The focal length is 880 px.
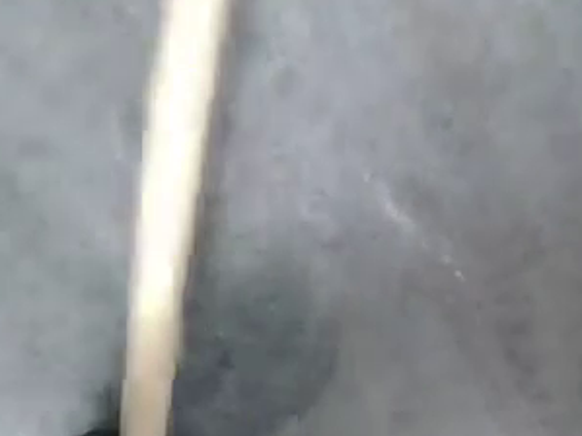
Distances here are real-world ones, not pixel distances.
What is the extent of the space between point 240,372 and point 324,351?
0.036ft

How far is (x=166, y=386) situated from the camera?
0.362ft

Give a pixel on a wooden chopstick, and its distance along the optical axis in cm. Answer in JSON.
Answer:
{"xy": [181, 145], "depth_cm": 10.1}

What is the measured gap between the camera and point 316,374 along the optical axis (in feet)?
0.369

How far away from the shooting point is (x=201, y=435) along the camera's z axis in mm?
112

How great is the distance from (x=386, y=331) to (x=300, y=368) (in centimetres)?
1.2

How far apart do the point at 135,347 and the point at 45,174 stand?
24mm

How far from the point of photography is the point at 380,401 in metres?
0.115

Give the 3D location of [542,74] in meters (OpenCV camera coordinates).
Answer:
(0.027, -0.015, 0.104)

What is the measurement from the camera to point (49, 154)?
0.100m

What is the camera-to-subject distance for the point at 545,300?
11.3 centimetres

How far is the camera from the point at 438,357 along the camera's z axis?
0.372 feet

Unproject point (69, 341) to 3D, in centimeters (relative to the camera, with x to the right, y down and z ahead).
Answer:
(-2.8, 1.5, 10.8)

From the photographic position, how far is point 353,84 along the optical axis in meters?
0.102

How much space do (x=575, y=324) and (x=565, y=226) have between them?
0.52 inches
